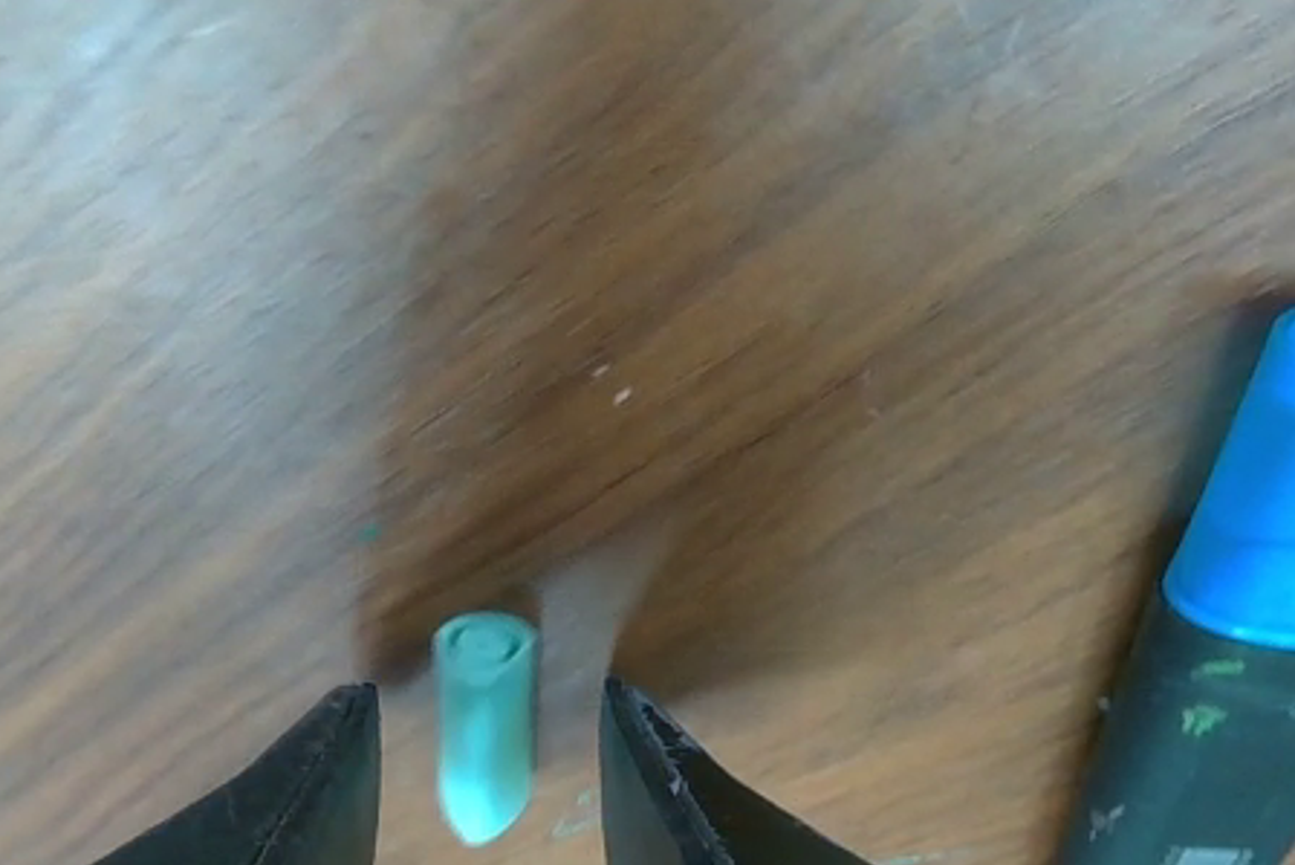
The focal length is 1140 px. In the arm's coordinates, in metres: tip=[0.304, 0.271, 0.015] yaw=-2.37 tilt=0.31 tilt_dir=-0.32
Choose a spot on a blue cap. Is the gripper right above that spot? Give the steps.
Blue cap: pixel (1287, 559)
Going straight down, the gripper lands at: (486, 713)
Offset right in the image ≈ 0.081 m
Offset up in the image ≈ 0.039 m
Image right, in the arm's axes = (cos(yaw), sin(yaw)) = (cos(-2.37), sin(-2.37)) = (-0.717, -0.697)
Image up, in the arm's axes = (-sin(yaw), cos(yaw)) = (0.697, -0.717)
Move = offset right × image right + offset up × image up = 0.081 × (-0.717, -0.697) + 0.039 × (0.697, -0.717) = (-0.031, -0.084) m
New position = tip + move = (0.304, 0.271) + (-0.031, -0.084) = (0.273, 0.187) m
Length of the move = √((-0.031)² + (-0.084)²) = 0.090 m
Lined up (within 0.02 m)? 0.090 ≥ 0.02, so no
